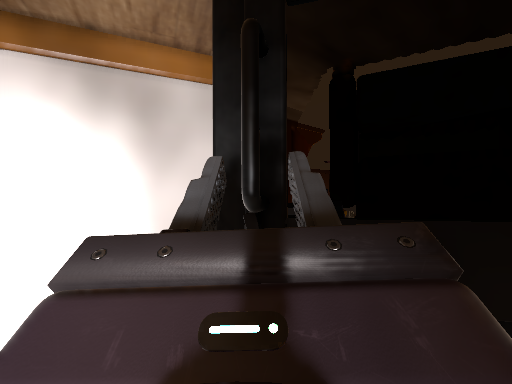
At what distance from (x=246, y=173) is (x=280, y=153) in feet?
0.17

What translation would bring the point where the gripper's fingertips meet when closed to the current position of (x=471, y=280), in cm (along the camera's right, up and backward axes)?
(16.0, -8.3, -1.6)

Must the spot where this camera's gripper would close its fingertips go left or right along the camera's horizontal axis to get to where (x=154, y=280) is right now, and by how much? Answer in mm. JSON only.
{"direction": "left", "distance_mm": 28}

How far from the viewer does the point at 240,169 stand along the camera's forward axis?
246 mm

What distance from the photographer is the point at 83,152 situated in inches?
28.87

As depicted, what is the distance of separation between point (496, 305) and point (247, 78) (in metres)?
0.24

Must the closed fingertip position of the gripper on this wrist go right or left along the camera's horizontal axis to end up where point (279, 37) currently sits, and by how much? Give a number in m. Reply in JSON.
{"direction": "right", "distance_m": 0.021}

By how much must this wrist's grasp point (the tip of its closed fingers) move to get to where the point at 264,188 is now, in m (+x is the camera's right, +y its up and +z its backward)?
(0.007, -0.014, -0.056)

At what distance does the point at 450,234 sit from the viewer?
0.599 ft

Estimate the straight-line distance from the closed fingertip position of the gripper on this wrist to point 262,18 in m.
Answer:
0.15

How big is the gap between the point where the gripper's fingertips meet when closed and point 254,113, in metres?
0.04

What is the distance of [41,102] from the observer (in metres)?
0.70

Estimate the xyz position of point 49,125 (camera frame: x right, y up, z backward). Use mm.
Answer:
(-602, 194, -702)

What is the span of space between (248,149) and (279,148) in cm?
4.8

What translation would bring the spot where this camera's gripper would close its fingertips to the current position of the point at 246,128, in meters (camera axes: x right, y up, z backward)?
(-0.007, 0.030, -0.014)

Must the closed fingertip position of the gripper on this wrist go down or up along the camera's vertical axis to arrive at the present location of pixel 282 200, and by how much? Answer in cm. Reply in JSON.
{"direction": "down", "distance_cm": 2.4}

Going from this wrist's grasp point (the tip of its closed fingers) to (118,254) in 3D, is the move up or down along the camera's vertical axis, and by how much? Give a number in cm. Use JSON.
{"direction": "down", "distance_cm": 3.6}

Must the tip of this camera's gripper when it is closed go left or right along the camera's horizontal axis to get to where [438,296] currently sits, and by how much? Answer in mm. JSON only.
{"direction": "right", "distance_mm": 41}

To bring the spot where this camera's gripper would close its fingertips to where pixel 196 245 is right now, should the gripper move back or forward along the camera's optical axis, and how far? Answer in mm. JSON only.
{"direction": "back", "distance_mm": 89}

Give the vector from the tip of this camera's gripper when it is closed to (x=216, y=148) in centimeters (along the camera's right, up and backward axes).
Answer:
(-4.2, 2.9, -9.0)
